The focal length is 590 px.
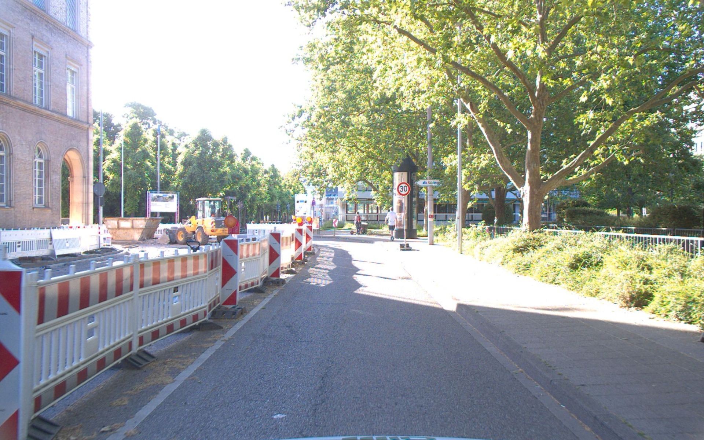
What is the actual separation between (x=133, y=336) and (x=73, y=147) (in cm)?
2631

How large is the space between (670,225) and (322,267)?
12.9m

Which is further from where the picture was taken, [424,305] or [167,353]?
[424,305]

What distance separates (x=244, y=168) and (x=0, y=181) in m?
46.9

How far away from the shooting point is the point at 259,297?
37.7ft

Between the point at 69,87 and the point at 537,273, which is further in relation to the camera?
the point at 69,87

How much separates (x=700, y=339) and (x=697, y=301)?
112 cm

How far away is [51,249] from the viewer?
73.6 ft

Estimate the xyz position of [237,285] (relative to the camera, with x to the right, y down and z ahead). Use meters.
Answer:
(-2.27, 1.24, 11.22)

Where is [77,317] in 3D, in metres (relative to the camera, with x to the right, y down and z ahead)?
(-2.25, 0.77, 4.74)

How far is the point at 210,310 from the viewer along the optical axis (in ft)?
29.4

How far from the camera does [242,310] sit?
9365 millimetres

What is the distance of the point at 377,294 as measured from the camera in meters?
12.4

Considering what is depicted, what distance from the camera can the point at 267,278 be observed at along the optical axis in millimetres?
14288

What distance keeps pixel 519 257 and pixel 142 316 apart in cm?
1163

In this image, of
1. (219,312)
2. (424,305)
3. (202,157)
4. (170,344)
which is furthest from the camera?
(202,157)

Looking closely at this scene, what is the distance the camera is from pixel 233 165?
64601mm

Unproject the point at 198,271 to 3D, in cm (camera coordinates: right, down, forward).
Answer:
(-211, 69, 783)

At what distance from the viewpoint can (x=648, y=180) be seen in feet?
90.1

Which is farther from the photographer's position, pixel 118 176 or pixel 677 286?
pixel 118 176

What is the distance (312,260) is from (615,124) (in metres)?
11.0

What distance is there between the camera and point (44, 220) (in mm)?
26517

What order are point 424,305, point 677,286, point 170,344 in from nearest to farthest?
point 170,344, point 677,286, point 424,305
